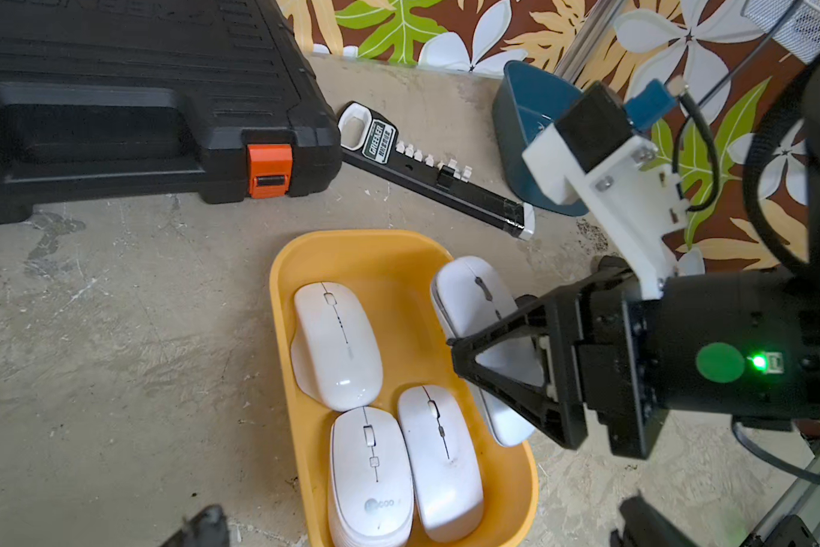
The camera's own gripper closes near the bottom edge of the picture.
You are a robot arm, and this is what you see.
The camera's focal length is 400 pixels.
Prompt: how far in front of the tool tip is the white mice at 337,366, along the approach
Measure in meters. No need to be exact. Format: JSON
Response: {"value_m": 0.19}

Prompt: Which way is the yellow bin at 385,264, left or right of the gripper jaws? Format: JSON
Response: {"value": "left"}

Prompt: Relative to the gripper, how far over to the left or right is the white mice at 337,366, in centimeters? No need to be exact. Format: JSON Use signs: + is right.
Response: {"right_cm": -7}

